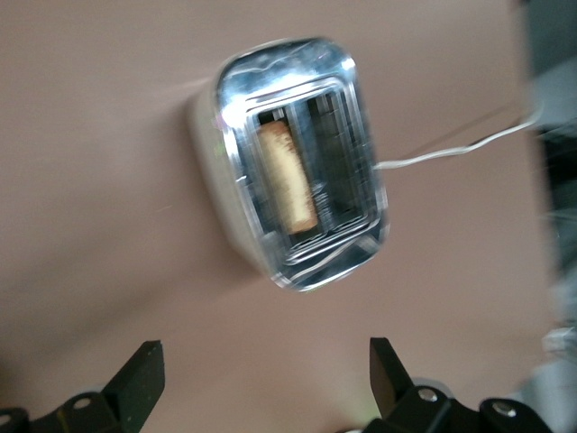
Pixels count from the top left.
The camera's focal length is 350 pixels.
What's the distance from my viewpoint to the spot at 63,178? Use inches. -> 16.6 inches.
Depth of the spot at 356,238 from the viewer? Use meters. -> 0.390 meters.
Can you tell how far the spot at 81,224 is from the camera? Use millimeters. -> 437 millimeters.
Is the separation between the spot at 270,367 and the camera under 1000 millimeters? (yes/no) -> Yes.
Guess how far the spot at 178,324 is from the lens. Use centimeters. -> 50.6 centimeters.
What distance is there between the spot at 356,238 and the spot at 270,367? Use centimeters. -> 31.4 centimeters.
